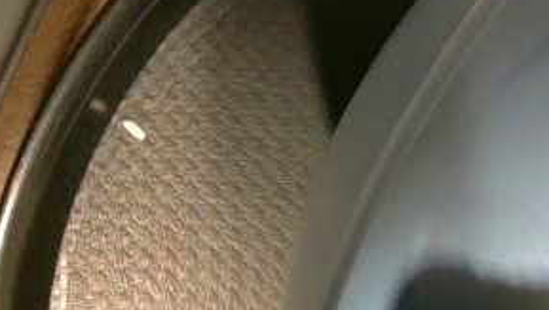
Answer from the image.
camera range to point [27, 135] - 163 mm
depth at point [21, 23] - 166 mm
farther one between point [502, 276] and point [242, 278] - point [242, 278]
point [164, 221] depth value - 182 mm
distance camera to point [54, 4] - 166 mm
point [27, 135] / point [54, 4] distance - 36 mm
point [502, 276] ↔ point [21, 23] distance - 138 mm
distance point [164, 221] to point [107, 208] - 17 mm
